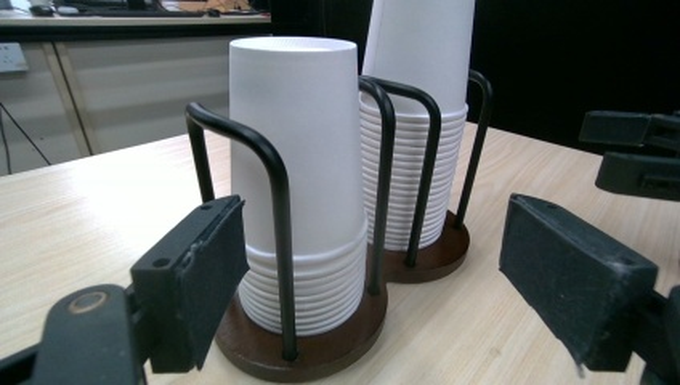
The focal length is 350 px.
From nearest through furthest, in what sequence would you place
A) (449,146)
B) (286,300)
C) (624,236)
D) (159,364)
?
(159,364) → (286,300) → (449,146) → (624,236)

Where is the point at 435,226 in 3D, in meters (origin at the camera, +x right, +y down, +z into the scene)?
(0.068, 0.024, 0.251)

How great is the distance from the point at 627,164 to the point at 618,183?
12 millimetres

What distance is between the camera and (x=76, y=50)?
4.136ft

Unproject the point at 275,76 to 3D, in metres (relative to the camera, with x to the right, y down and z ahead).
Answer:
(-0.024, -0.043, 0.129)

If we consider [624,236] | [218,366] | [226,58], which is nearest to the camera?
[218,366]

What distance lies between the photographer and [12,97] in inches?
46.72

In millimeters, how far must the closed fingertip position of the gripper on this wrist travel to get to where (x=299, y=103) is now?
53

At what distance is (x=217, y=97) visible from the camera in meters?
1.717

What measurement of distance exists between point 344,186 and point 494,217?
211 mm

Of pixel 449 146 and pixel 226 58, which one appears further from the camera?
pixel 226 58

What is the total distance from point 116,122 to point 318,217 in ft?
5.284

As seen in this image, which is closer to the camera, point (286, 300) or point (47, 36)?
point (286, 300)

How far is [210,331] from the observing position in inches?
2.99

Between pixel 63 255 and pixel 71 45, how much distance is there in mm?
1383

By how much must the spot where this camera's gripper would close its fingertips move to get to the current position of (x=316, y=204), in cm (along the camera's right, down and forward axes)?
(-2.0, -0.2, 4.2)

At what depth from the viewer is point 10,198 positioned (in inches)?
12.59

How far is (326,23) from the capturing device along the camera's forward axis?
1201 millimetres

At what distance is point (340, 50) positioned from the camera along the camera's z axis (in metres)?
0.133

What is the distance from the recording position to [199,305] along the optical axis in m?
0.071

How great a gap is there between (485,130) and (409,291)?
0.121 m

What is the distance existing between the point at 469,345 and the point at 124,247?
251mm

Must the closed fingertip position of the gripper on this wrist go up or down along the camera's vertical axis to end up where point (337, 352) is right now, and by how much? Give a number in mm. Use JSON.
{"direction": "down", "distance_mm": 74}

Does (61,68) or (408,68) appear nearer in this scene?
(408,68)

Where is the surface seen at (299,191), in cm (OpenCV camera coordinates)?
(-1.8, -0.1, 15.0)

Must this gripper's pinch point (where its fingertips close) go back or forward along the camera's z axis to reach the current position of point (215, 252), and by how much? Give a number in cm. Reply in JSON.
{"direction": "back", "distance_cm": 3.5}

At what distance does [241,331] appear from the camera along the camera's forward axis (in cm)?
18.5
